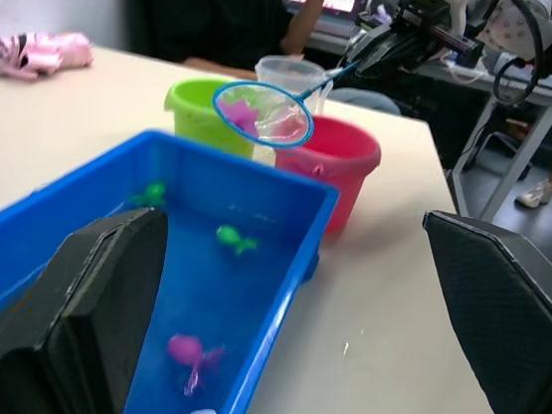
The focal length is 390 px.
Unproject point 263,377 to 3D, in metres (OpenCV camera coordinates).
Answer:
(-0.009, 0.111, 0.256)

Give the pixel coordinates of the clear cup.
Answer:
[288, 71]

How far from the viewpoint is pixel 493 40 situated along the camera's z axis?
1.342ft

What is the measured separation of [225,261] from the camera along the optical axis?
0.340 metres

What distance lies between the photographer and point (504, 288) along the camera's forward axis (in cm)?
6.8

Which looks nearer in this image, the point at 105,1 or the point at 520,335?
the point at 520,335

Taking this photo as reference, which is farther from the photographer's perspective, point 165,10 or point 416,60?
point 165,10

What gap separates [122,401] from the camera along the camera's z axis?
71mm

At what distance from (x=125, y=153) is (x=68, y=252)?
0.290 m

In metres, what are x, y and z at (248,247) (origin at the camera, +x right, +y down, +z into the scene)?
(-0.026, 0.036, 0.354)

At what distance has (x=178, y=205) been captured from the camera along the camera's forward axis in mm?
392

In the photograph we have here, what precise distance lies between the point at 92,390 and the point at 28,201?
246 mm

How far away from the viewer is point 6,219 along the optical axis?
250mm

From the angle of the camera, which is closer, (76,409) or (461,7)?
(76,409)

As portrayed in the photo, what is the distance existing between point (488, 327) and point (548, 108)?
1.407m

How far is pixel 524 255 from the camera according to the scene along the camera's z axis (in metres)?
0.068

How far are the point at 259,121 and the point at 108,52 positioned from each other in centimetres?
61.7

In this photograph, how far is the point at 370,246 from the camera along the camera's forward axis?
16.10 inches
